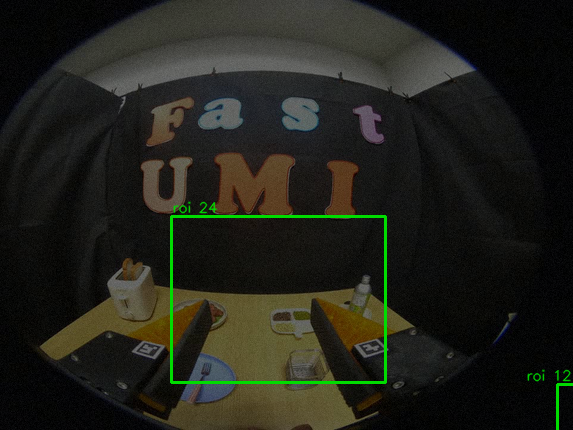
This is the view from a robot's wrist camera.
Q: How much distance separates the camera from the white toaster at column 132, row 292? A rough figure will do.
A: 398 mm
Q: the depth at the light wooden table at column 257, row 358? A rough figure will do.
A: 369 mm
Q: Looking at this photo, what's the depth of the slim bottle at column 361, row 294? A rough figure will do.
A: 532 mm
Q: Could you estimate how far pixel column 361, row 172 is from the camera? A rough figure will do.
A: 881 mm
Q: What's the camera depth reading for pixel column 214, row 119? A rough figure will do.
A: 792 mm
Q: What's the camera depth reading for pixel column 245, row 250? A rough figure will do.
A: 858 mm
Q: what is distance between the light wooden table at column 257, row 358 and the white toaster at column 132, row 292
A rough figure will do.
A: 419 mm
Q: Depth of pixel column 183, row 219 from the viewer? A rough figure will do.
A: 821 mm
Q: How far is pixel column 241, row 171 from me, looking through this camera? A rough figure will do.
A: 823 mm
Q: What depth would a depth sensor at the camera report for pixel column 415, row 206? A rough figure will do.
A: 915 mm
